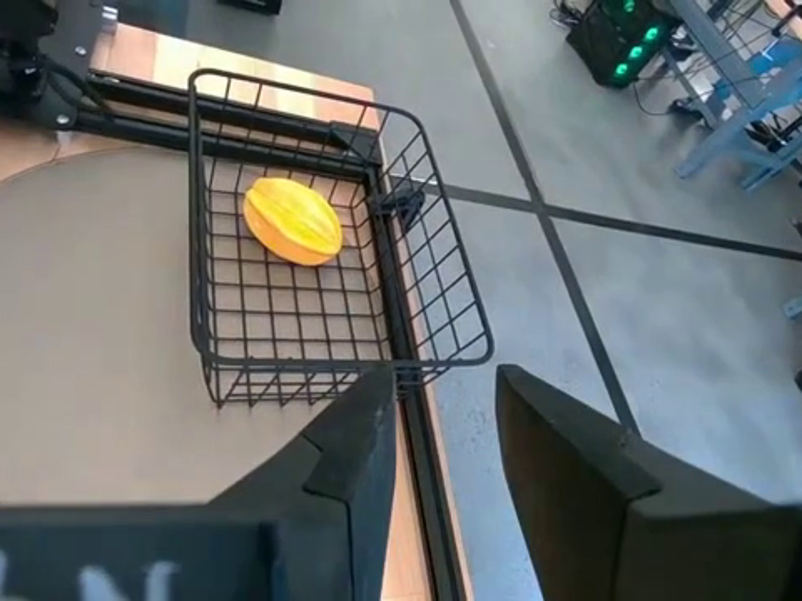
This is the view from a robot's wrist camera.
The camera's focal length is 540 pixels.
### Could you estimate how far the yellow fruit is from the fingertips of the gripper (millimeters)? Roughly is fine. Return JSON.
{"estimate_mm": 422}

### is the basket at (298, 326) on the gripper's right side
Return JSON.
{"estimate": false}

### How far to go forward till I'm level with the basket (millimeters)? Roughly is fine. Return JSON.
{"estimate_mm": 367}

